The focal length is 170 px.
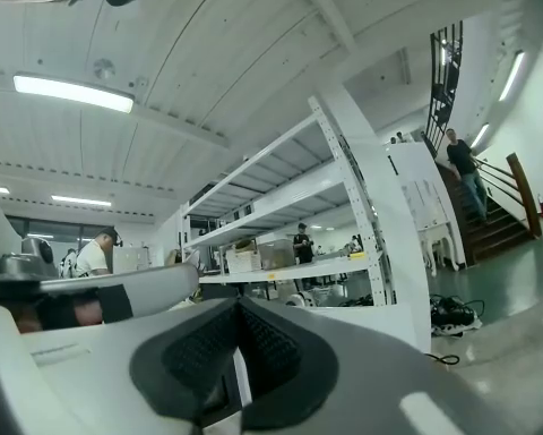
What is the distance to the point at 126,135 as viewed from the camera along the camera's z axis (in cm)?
160.6

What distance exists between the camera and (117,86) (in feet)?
3.282

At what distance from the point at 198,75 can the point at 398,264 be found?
2264 millimetres

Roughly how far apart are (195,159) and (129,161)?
42.69 inches

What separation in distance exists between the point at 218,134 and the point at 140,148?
46.46 inches

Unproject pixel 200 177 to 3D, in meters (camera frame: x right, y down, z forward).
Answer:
(-1.230, -0.713, 2.784)

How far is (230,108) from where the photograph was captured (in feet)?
5.888

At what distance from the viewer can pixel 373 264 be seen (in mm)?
702

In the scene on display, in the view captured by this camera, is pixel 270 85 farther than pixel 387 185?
Yes

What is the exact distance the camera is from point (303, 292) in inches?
65.81

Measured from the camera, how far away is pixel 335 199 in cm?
124.3

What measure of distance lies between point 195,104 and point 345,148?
164.7 centimetres

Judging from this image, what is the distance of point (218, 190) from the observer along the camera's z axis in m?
1.586

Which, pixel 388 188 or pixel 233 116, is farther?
pixel 233 116

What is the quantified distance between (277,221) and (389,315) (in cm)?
120.0

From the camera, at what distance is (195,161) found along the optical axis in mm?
2579

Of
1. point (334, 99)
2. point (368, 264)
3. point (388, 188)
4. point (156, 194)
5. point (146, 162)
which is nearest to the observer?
point (368, 264)

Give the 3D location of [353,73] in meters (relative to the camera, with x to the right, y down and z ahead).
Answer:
(0.852, -1.384, 1.328)

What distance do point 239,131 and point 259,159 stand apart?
1.261 metres

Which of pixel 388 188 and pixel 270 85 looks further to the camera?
pixel 270 85

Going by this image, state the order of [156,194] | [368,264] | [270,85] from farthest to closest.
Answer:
[156,194]
[270,85]
[368,264]

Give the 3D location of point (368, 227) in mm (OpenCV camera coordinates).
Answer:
(434, 43, 733)

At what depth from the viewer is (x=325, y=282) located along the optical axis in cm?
397.7
